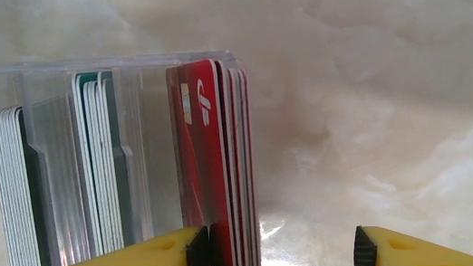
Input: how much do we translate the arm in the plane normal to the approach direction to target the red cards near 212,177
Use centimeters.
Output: Jog 1.8 cm to the left and 1.8 cm up.
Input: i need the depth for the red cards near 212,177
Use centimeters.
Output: 9.0 cm or so.
